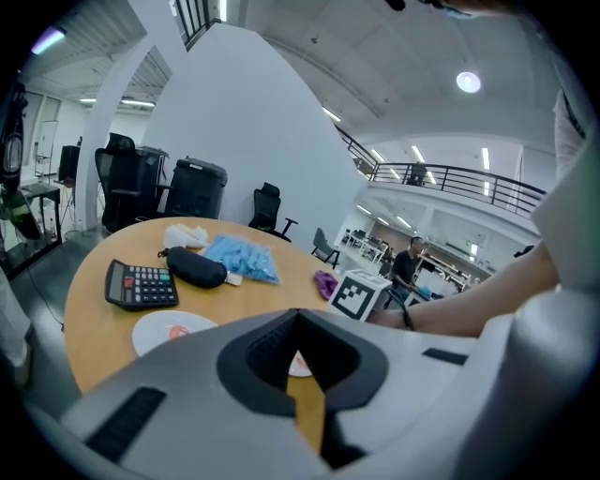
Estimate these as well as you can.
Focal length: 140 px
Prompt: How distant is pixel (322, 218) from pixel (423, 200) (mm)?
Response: Around 2709 millimeters.

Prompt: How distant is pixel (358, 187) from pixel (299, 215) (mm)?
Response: Around 1501 millimeters.

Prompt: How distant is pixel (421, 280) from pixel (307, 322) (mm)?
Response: Around 1850 millimeters.

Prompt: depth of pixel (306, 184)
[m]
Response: The camera is 2.336 meters from pixel (306, 184).

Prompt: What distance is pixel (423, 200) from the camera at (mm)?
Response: Pixel (423, 200) sits about 2792 millimeters away.

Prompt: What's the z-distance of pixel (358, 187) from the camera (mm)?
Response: The camera is 2826 millimeters from pixel (358, 187).

